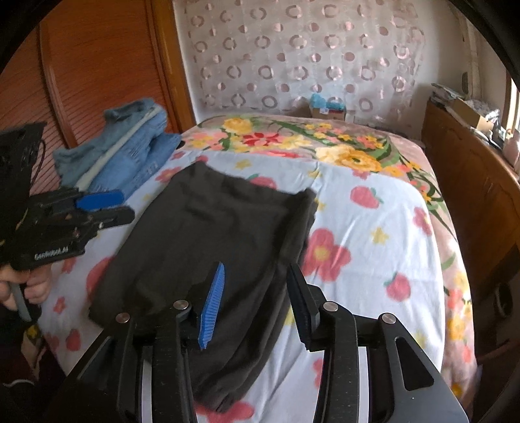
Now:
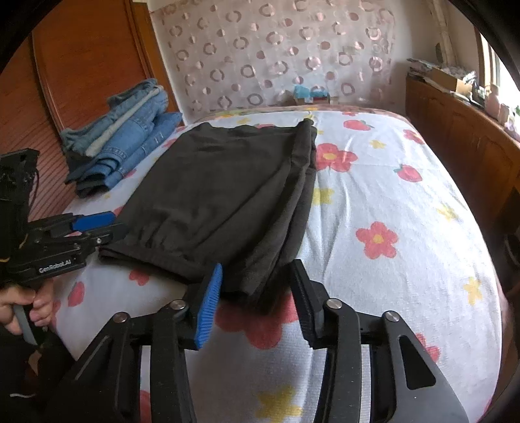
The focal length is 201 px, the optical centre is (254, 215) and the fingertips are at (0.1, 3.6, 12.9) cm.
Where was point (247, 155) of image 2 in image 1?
[234, 237]
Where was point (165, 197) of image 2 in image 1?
[147, 274]
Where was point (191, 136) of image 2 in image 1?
[181, 187]
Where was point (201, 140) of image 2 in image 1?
[191, 195]
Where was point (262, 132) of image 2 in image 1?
[257, 198]
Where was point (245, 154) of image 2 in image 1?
[232, 235]
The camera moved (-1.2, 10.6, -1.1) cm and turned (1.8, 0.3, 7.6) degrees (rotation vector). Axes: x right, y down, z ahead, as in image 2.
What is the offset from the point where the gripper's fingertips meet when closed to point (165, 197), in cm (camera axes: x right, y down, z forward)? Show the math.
Same point in image 1: (147, 274)
Lens distortion: too large to triangulate
Depth by eye: about 20.2 cm
Right of the camera: about -9.7 cm
Down from the camera: about -1.9 cm
Offset = (right, down, depth) - fingertips = (-9.7, -1.9, 20.2) - (0.1, 3.6, 12.9) = (-9.8, -5.5, 7.3) cm
Would the fingertips close on that exact spot? no
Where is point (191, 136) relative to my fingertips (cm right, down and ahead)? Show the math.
Same point in image 1: (181, 187)
Lens distortion: too large to triangulate
Depth by eye: about 29.6 cm
Right of the camera: about -10.3 cm
Down from the camera: about -12.7 cm
Offset = (right, down, depth) - fingertips = (-10.3, -12.7, 29.6) - (0.1, 3.6, 12.9) = (-10.4, -16.3, 16.7) cm
Would the fingertips close on that exact spot? no
